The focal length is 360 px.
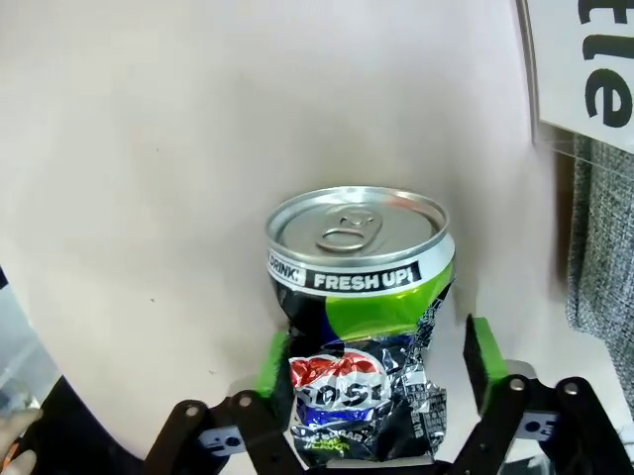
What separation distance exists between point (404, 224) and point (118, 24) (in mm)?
132

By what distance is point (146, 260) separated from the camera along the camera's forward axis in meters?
0.154

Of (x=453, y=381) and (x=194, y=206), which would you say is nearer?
(x=194, y=206)

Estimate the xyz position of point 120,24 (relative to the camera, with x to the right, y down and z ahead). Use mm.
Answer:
(-77, -86, 107)

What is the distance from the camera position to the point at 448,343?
0.159 metres

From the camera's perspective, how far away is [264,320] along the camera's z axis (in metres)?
0.162

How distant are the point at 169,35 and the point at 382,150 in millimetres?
90

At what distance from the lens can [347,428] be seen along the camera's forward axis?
0.114 metres

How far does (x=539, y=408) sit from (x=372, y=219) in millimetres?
78

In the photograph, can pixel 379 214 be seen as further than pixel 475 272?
No

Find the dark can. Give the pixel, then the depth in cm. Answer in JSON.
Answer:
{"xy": [361, 297], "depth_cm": 9.7}

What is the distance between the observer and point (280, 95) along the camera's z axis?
0.117 metres

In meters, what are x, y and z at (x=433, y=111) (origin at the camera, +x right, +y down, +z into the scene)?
(0.040, -0.046, 0.114)

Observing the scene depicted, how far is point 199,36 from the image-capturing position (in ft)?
0.357

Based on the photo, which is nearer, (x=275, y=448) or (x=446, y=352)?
(x=275, y=448)

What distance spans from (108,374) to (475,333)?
0.222 m

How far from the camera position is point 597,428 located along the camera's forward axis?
6.4cm

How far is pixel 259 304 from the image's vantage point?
0.158 m
